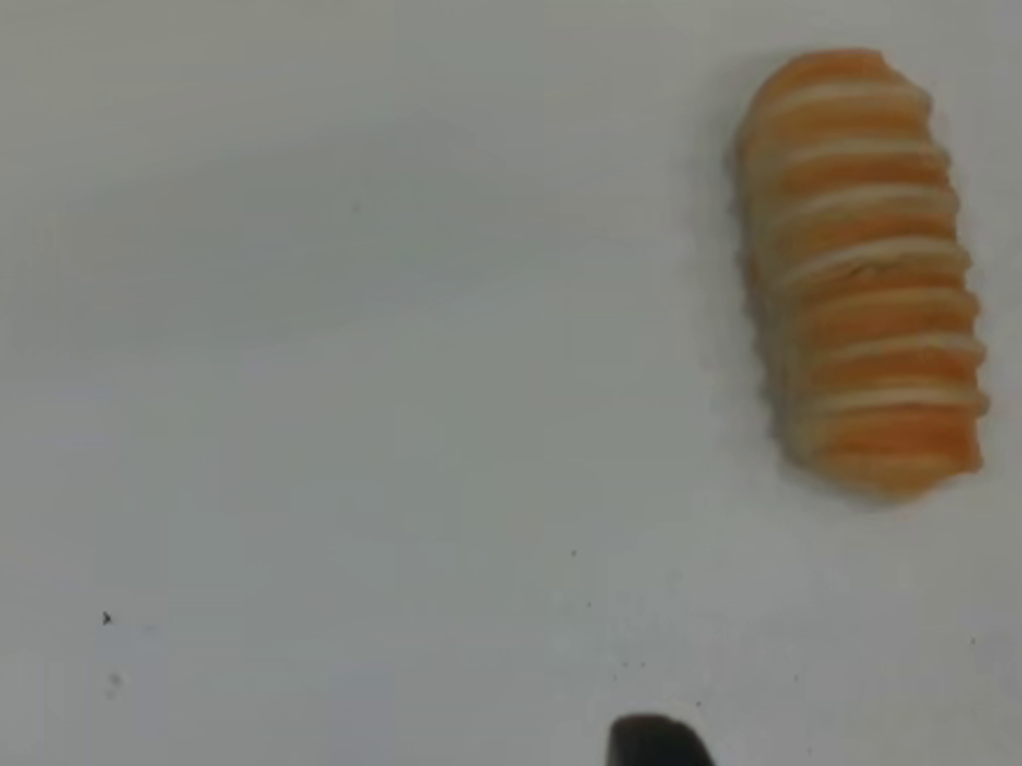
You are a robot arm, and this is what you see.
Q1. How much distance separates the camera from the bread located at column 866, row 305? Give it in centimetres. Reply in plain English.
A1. Relative to the camera, the bread located at column 866, row 305 sits at a depth of 41.6 cm.

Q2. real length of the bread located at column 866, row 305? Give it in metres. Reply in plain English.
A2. Physically, the bread located at column 866, row 305 is about 0.137 m in length.

